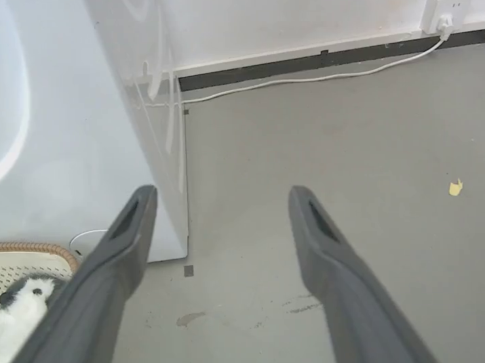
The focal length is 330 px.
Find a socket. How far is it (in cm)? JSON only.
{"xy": [445, 2], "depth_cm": 77.4}
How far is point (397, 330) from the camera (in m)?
0.064
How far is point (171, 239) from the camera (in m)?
0.500
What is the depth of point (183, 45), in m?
0.841
